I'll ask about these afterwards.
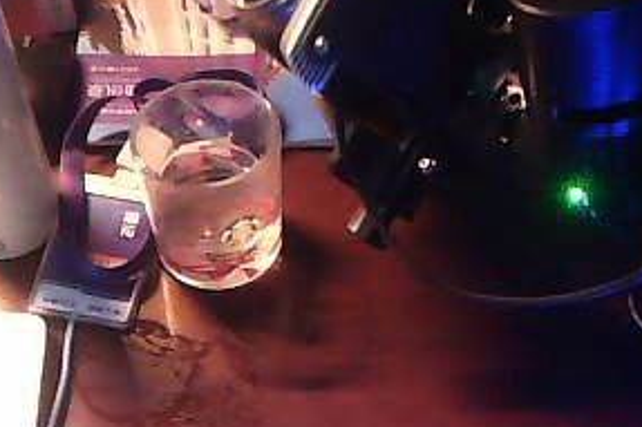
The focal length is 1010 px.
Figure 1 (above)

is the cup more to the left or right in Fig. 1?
left
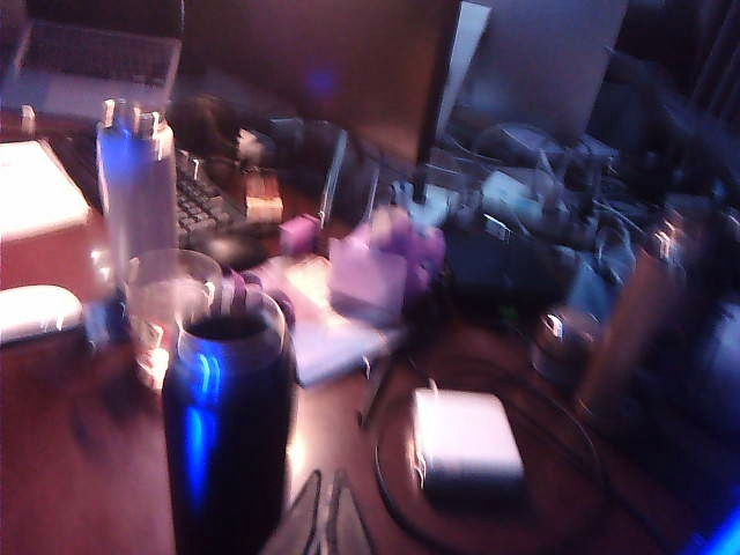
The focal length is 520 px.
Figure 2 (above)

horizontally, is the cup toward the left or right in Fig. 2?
left
